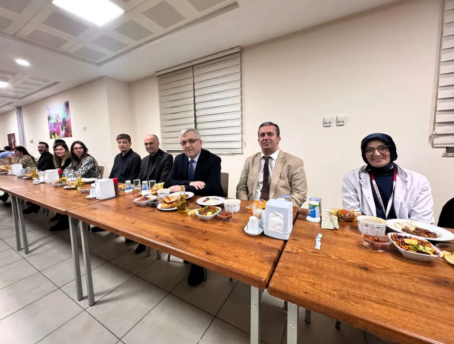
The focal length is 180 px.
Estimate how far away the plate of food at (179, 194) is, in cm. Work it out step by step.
Endpoints: (169, 194), (193, 196)
Physical span ≈ 20.3 cm
Apparent span = √((193 - 169)² + (196 - 194)²) = 24 px
Depth = focal length · physical span / apparent span = 180 · 20.3 / 24 = 152.2 cm
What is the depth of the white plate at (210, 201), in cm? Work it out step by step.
Endpoints: (196, 200), (224, 201)
Physical span ≈ 21.5 cm
Apparent span = √((224 - 196)² + (201 - 200)²) = 28 px
Depth = focal length · physical span / apparent span = 180 · 21.5 / 28 = 138.2 cm
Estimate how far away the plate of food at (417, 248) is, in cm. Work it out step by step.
Endpoints: (391, 242), (440, 252)
Physical span ≈ 19.4 cm
Apparent span = √((440 - 391)² + (252 - 242)²) = 50 px
Depth = focal length · physical span / apparent span = 180 · 19.4 / 50 = 69.8 cm
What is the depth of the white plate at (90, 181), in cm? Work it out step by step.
Endpoints: (81, 179), (97, 179)
Physical span ≈ 20.0 cm
Apparent span = 97 - 81 = 16 px
Depth = focal length · physical span / apparent span = 180 · 20.0 / 16 = 225.0 cm
